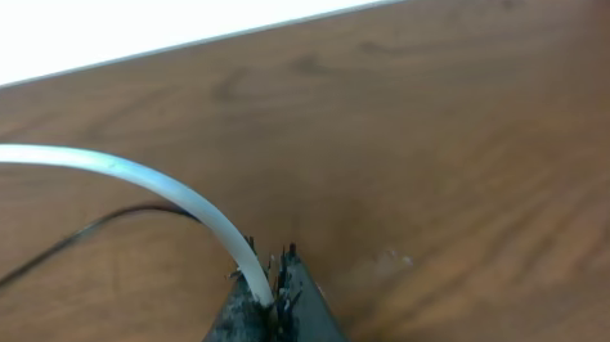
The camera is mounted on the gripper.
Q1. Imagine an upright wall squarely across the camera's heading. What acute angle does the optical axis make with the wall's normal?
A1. 54 degrees

